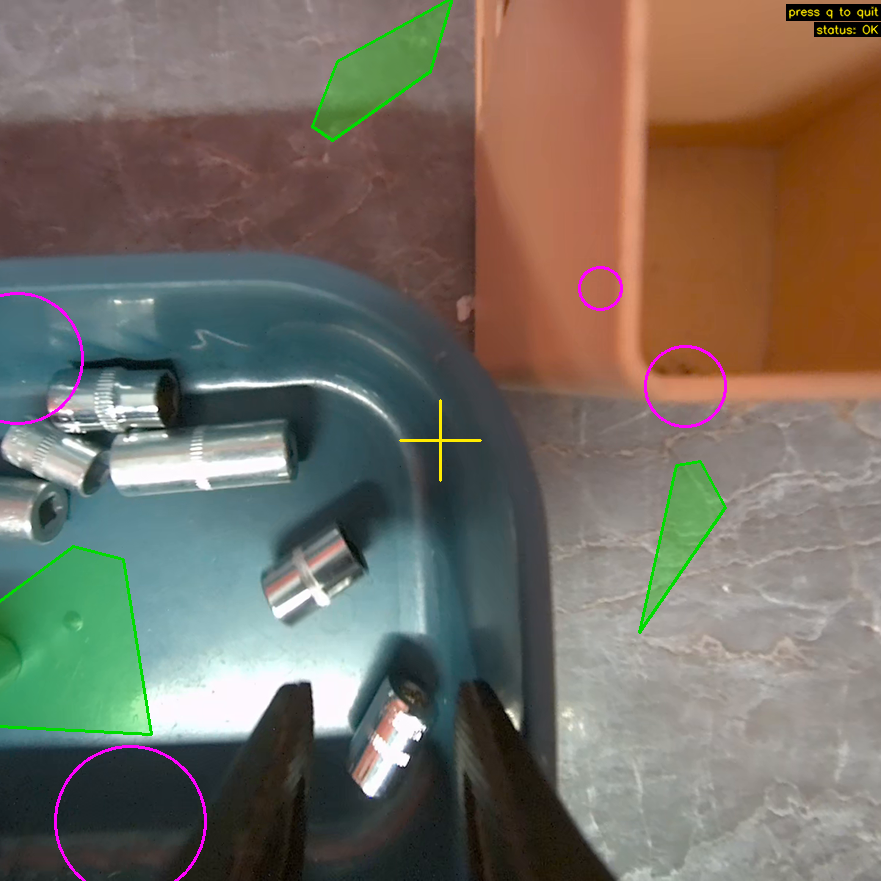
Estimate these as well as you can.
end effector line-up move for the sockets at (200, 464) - Left 4.8 centimetres, up 2.2 centimetres.
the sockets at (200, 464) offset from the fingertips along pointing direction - 5.1 centimetres.
